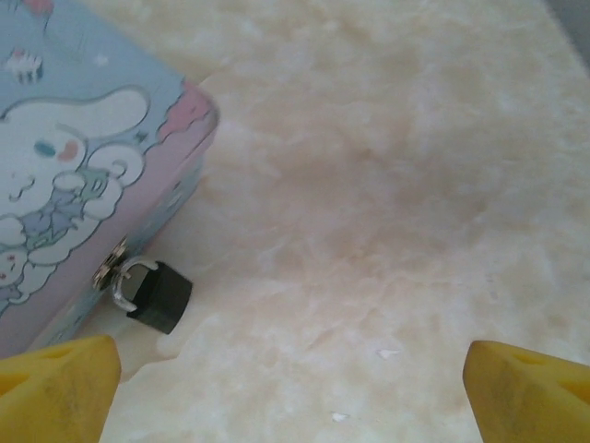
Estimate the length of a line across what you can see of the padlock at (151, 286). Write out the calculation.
Real size: about 3.1 cm
Endpoints: (137, 319), (162, 262)
Size in pixels = sqrt((162 - 137)^2 + (319 - 262)^2) = 62 px
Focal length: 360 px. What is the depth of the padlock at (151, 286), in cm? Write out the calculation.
Depth = focal length * real size / size in pixels = 360 * 3.1 / 62 = 18.0 cm
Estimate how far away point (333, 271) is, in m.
0.251
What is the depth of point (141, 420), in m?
0.188
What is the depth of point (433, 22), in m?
0.384
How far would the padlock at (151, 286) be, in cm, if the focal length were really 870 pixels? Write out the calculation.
Depth = focal length * real size / size in pixels = 870 * 3.1 / 62 = 43.5 cm
